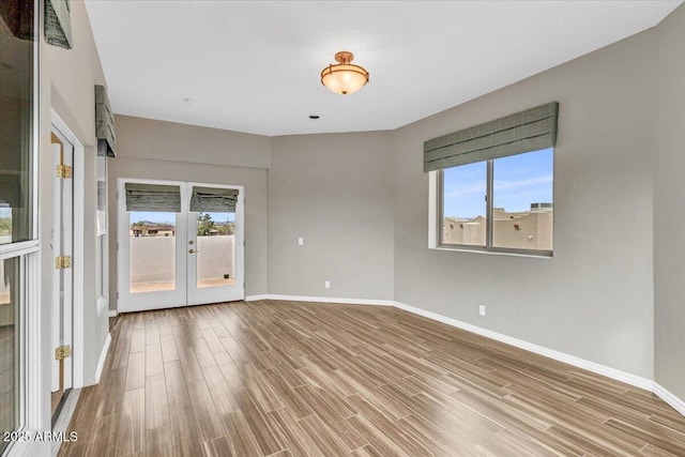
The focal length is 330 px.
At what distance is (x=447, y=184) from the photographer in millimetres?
4879

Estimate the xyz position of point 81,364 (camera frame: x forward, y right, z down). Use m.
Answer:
(2.73, -2.14, 1.11)

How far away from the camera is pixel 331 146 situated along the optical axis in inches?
229

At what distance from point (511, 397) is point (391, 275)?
303cm

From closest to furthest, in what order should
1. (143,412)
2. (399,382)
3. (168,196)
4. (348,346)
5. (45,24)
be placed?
(45,24) → (143,412) → (399,382) → (348,346) → (168,196)

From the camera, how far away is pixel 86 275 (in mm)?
2736

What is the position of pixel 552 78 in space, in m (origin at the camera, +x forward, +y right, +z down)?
(3.43, 2.17, -1.54)

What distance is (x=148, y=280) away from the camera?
17.1 ft

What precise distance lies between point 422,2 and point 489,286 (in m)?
3.08

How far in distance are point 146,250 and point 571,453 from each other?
18.2ft

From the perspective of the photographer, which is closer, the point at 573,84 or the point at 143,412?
the point at 143,412

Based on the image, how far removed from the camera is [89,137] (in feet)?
8.90

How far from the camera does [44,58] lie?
156 cm

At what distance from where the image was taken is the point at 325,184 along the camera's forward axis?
582 centimetres

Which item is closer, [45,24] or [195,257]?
[45,24]

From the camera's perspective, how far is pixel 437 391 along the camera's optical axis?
274 centimetres

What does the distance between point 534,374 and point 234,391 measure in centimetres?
267

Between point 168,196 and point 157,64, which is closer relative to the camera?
point 157,64

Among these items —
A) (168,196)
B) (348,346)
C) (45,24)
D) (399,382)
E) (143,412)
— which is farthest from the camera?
(168,196)

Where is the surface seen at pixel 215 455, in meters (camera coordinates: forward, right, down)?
(1.97, -0.75, 1.34)

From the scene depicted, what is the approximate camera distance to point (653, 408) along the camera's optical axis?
251 centimetres

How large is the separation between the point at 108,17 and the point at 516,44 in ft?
11.2

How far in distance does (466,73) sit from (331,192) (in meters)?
2.89
